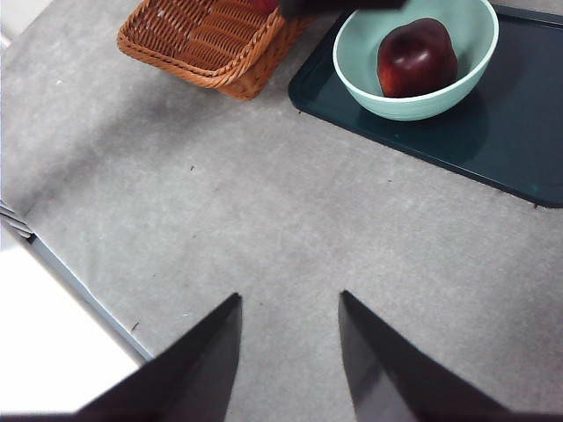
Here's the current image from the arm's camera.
The end effector points straight at the basket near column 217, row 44 after shifting 8.2 centimetres left and 8.4 centimetres up.
The end effector points straight at the dark tray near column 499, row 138 after shifting 16.0 centimetres right and 1.3 centimetres up.
The end effector points straight at the bowl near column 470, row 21 after shifting 14.1 centimetres right and 9.7 centimetres up.
In the gripper's forward direction, the gap from the tips to the dark tray measures 19.8 centimetres.
Looking down the gripper's axis, the fingertips are behind the basket by 39.5 centimetres.
